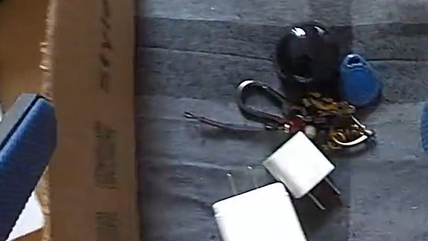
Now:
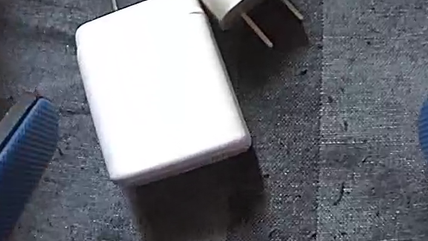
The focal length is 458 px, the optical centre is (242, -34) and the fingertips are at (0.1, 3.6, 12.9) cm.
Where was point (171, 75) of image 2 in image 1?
[273, 229]
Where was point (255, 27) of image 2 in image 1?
[314, 199]
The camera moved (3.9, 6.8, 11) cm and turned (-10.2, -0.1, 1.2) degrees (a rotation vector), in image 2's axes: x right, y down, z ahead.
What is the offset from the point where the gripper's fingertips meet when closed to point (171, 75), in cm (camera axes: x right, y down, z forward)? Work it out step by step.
Match in image 1: (273, 229)
Lens distortion: too large to triangulate
Depth by eye ≈ 12.4 cm
Right of the camera = (x − centre x) × depth ÷ focal length = (171 − 242) × 12.4 ÷ 458 = -1.9 cm
Down from the camera = (y − centre y) × depth ÷ focal length = (75 − (-34)) × 12.4 ÷ 458 = 3.0 cm
From the fingertips = (right, down, depth) − fingertips = (-1.9, 3.0, 12.4) − (0.1, 3.6, 12.9) = (-2.0, -0.6, -0.5) cm
Is that point where the fingertips would close? maybe
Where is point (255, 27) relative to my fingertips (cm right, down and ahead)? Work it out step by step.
Match in image 1: (314, 199)
Lens distortion: too large to triangulate
Depth by eye ≈ 14.1 cm
Right of the camera = (x − centre x) × depth ÷ focal length = (255 − 242) × 14.1 ÷ 458 = 0.4 cm
Down from the camera = (y − centre y) × depth ÷ focal length = (27 − (-34)) × 14.1 ÷ 458 = 1.9 cm
From the fingertips = (right, down, depth) − fingertips = (0.4, 1.9, 14.1) − (0.1, 3.6, 12.9) = (0.3, -1.7, 1.2) cm
Is that point where the fingertips would close? no
